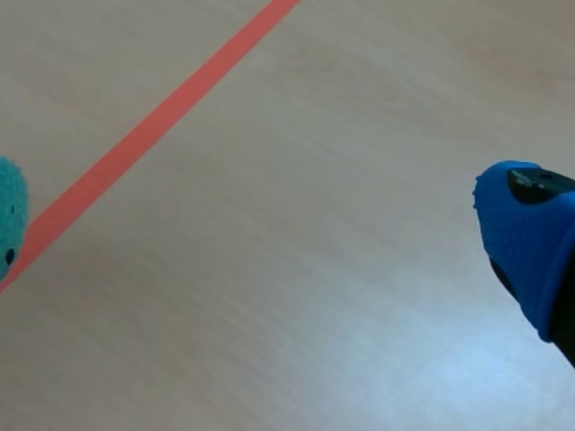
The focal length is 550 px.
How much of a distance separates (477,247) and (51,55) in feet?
1.106

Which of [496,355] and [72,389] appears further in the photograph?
[496,355]

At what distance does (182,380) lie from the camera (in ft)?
0.977

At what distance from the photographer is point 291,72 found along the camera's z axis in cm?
42.1

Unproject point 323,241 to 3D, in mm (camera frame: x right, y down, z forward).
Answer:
(23, 16, 347)

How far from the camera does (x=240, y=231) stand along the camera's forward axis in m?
0.346

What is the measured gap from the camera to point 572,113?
0.422 m

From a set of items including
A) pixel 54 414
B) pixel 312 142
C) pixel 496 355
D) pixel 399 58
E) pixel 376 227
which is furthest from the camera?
pixel 399 58

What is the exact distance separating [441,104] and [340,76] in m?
0.081

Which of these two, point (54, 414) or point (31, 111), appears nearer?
point (54, 414)

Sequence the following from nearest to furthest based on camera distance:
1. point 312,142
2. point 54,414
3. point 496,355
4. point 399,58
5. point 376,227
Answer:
point 54,414
point 496,355
point 376,227
point 312,142
point 399,58

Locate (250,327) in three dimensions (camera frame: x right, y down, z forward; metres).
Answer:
(-0.021, 0.062, 0.316)

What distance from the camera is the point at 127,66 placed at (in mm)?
410

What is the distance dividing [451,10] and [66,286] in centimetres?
38.5

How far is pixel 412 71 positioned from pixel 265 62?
0.386 ft

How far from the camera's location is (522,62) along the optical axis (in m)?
0.448

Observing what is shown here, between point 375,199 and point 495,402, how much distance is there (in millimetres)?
139

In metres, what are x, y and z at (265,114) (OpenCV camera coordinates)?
(-0.016, -0.073, 0.396)

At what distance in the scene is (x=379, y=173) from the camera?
14.85 inches

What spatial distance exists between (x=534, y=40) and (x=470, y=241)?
22.6cm

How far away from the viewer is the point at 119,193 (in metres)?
0.353

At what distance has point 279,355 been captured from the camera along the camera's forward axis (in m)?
0.309
